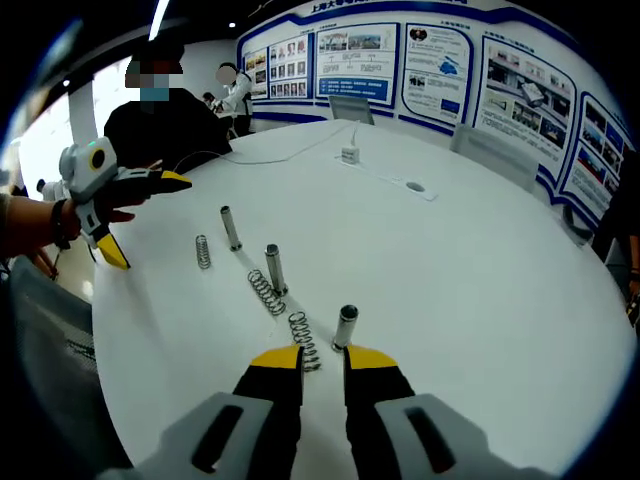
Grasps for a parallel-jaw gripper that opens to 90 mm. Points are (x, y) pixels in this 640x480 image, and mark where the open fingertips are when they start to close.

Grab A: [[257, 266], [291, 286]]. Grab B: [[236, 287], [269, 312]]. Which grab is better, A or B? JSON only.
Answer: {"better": "A", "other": "misses"}

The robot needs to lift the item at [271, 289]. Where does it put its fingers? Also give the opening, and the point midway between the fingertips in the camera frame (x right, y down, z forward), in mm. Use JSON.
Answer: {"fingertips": [[256, 283], [293, 263]], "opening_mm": 39, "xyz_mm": [-43, 24, 185]}

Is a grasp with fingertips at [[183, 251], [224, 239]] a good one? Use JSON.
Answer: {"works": false, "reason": "blocked"}

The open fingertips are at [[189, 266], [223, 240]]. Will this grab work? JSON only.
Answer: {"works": false, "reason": "slips"}

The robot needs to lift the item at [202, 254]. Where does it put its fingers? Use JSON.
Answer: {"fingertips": [[190, 249], [215, 242]]}

